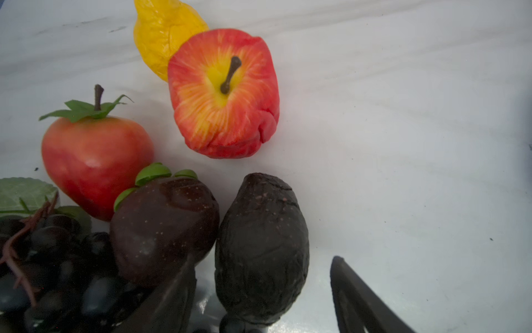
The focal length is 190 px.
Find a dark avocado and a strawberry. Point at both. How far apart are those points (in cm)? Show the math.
Dark avocado: pixel (261, 247), depth ≈ 9.0 cm
Strawberry: pixel (95, 161), depth ≈ 10.8 cm
Offset across the image ≈ 10.4 cm
Depth offset = 10.8 - 9.0 = 1.8 cm
Straight-line distance = sqrt(offset across the image^2 + depth offset^2) = sqrt(10.4^2 + 1.8^2) = 10.6 cm
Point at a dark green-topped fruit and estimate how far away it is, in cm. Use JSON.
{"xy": [163, 227], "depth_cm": 9.4}
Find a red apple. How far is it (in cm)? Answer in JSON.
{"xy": [224, 95], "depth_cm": 9.4}
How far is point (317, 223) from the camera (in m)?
0.14
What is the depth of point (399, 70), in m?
0.16
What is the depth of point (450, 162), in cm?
14.5
